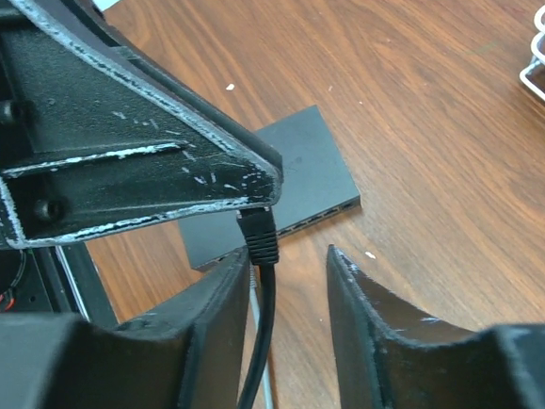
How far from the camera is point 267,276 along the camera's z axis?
14.2 cm

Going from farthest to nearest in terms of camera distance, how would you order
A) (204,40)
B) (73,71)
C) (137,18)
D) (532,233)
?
(137,18) > (204,40) > (532,233) > (73,71)

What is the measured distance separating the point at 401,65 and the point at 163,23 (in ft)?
0.960

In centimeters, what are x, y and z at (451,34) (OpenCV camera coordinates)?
(17.8, -16.9, 35.9)

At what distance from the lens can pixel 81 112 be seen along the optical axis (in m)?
0.106

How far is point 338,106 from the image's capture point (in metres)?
0.365

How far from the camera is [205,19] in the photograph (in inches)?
17.55

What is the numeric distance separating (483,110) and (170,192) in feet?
1.039

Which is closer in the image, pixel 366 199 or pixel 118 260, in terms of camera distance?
pixel 366 199

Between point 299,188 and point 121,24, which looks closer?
point 299,188

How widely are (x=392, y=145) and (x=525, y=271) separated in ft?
0.496

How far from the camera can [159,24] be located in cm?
46.2

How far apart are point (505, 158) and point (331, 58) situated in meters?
0.195

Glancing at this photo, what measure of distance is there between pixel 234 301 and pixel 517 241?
0.277m

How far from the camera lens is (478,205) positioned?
0.303 metres

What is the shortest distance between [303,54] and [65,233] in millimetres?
342

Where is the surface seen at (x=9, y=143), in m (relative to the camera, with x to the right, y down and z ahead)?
(-0.071, -0.016, 0.103)

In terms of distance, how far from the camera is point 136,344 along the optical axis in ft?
0.139

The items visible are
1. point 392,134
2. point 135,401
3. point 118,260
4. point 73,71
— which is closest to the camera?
point 135,401

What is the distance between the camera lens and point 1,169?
0.101 metres

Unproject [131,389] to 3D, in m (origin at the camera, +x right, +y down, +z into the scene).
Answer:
(-0.018, 0.024, 0.048)

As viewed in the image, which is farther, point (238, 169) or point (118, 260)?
point (118, 260)

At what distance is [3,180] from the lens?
0.334ft
